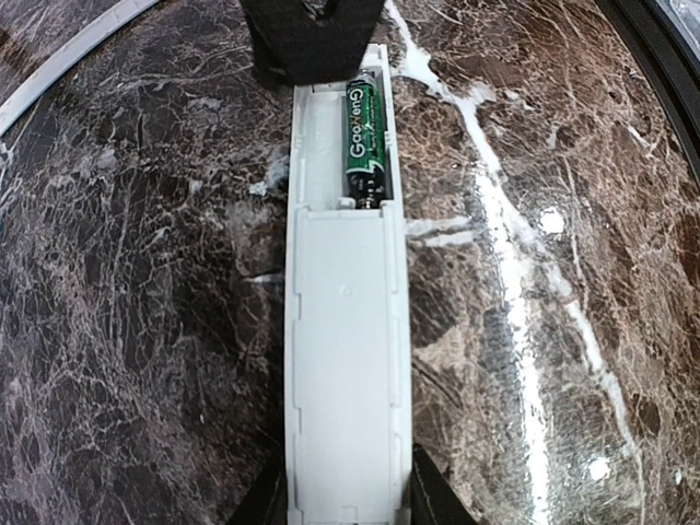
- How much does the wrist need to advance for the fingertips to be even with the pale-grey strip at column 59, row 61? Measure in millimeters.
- 130mm
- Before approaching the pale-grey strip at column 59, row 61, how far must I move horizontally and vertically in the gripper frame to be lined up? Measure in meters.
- Left: 0.172m and up: 0.134m
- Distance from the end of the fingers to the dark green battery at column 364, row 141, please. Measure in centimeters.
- 8.7cm
